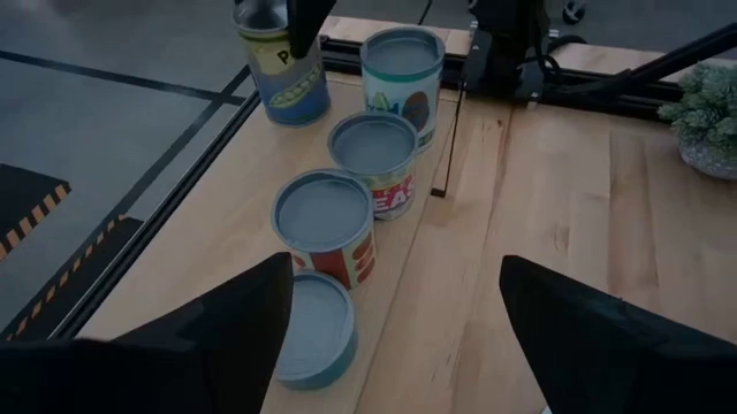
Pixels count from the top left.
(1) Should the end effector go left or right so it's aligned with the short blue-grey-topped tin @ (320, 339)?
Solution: Left, as far as I can tell.
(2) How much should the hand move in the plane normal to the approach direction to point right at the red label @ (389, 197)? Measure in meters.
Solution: To line the gripper up with the red label @ (389, 197) in its own frame, it should move 0.003 meters right and 0.025 meters down.
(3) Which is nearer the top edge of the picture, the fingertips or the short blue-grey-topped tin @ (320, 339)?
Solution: The fingertips are closer to the top edge than the short blue-grey-topped tin @ (320, 339).
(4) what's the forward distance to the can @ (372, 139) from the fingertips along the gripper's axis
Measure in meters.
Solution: 0.172 meters forward.
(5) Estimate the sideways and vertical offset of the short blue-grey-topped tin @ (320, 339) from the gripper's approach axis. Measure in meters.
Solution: It's 0.039 meters left and 0.085 meters down in the gripper's frame.
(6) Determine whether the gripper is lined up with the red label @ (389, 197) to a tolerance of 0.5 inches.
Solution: No
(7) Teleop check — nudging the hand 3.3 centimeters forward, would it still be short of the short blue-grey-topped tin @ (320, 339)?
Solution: Yes
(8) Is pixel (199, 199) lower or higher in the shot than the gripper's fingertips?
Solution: In the shot, pixel (199, 199) appears higher than the gripper's fingertips.
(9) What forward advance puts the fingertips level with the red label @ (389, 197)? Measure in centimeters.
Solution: Around 15.4 centimeters to go.
